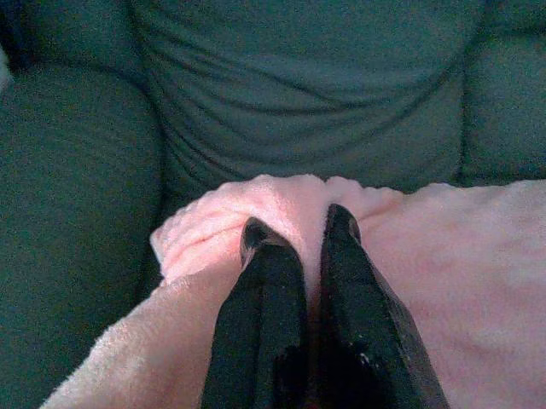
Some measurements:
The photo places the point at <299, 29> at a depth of 40.8cm.
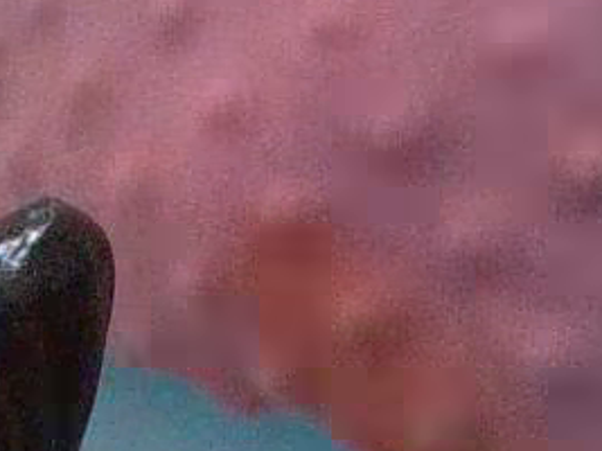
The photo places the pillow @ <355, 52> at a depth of 13.8cm.
